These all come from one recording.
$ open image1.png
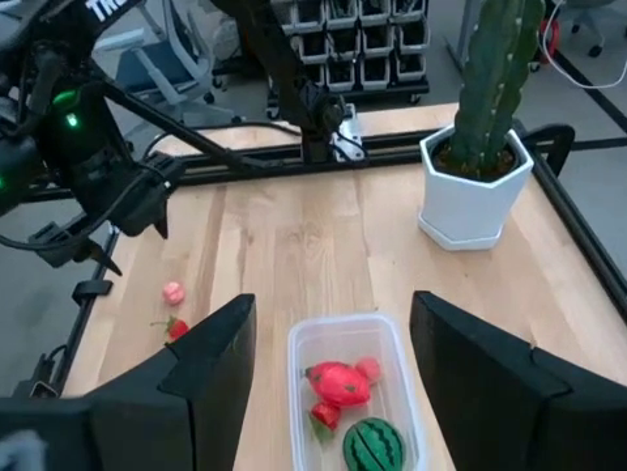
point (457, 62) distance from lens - 265.9 centimetres
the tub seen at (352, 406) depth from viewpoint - 46.9 centimetres
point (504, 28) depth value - 44.0 centimetres
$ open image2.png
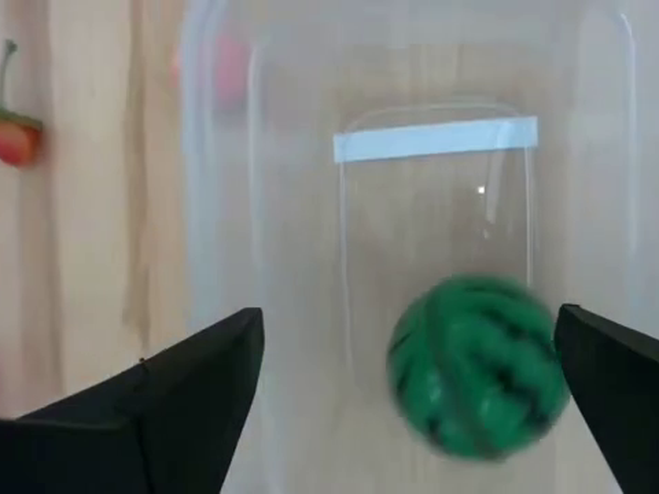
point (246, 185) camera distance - 20.1 centimetres
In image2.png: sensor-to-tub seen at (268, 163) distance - 19.8 centimetres
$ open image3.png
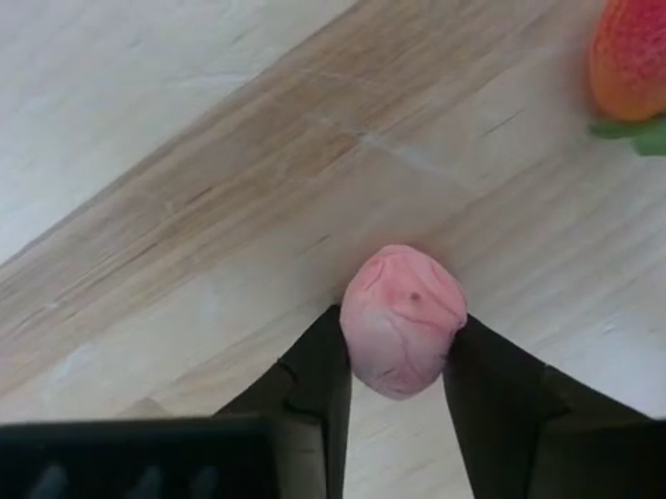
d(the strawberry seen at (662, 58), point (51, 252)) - 12.1 centimetres
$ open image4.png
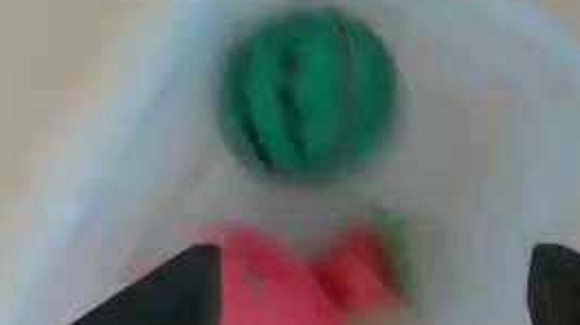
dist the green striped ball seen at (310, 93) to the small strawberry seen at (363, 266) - 6.5 centimetres
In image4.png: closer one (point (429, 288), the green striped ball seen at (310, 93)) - the green striped ball seen at (310, 93)
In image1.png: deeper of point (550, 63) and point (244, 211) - point (550, 63)
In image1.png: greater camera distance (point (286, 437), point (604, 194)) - point (604, 194)
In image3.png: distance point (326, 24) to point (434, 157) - 3.2 centimetres
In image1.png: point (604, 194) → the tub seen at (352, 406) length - 187.4 centimetres
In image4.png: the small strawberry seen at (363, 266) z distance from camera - 24.0 centimetres
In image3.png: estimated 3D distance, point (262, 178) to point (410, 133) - 3.1 centimetres
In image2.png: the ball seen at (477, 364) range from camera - 13.4 centimetres
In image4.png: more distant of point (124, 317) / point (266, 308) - point (266, 308)
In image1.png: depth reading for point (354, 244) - 66.4 centimetres
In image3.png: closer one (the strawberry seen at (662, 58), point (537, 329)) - the strawberry seen at (662, 58)
